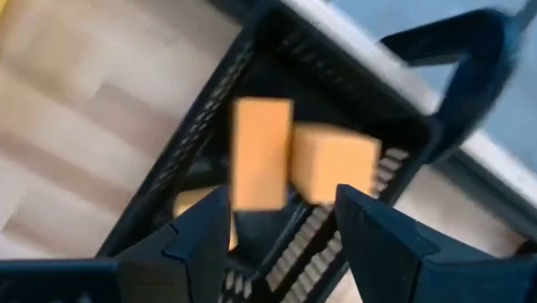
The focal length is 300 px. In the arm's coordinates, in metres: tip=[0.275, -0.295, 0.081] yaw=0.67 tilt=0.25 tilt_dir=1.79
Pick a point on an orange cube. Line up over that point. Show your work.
Orange cube: pixel (335, 164)
Where the gripper would land: (267, 167)
Offset right in the image ≈ 0.029 m
Offset up in the image ≈ 0.006 m
Image right, in the arm's axes = (cos(yaw), sin(yaw)) = (cos(0.67), sin(0.67)) = (0.784, 0.621)
Image up, in the arm's axes = (-sin(yaw), cos(yaw)) = (-0.621, 0.784)
Move = offset right * image right + offset up * image up = 0.029 * (0.784, 0.621) + 0.006 * (-0.621, 0.784) = (0.019, 0.023) m
Goal = tip + move = (0.275, -0.295) + (0.019, 0.023) = (0.294, -0.272) m
Length of the move = sqrt(0.019^2 + 0.023^2) = 0.030 m
Already lined up (within 0.02 m)? 0.030 >= 0.02, so no
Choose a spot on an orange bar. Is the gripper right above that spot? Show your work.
Orange bar: pixel (262, 153)
Where the gripper would land: (267, 167)
Offset right in the image ≈ -0.002 m
Offset up in the image ≈ 0.008 m
Image right, in the arm's axes = (cos(yaw), sin(yaw)) = (cos(0.67), sin(0.67)) = (0.784, 0.621)
Image up, in the arm's axes = (-sin(yaw), cos(yaw)) = (-0.621, 0.784)
Move = offset right * image right + offset up * image up = -0.002 * (0.784, 0.621) + 0.008 * (-0.621, 0.784) = (-0.007, 0.005) m
Goal = tip + move = (0.275, -0.295) + (-0.007, 0.005) = (0.268, -0.290) m
Length of the move = sqrt((-0.007)^2 + 0.005^2) = 0.009 m
Lined up (within 0.02 m)? 0.009 < 0.02, so yes
